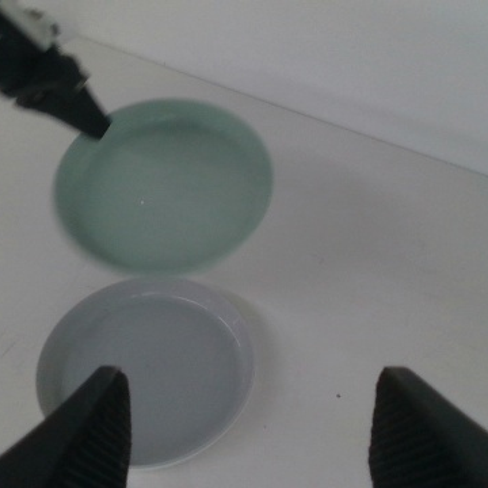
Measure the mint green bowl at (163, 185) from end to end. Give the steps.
Physical size ≈ 18.1 cm
Opposite edges: (54, 187), (271, 187)
Size in the image = 271 - 54 = 217 px
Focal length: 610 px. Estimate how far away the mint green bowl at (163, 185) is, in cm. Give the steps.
Distance from the camera = focal length · physical size / size in the image = 610 · 18.1 / 217 = 50.9 cm
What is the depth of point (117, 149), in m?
0.543
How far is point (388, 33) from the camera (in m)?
0.640
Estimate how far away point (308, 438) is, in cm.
47.9
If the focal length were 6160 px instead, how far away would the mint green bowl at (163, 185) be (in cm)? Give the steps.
Distance from the camera = focal length · physical size / size in the image = 6160 · 18.1 / 217 = 513.8 cm
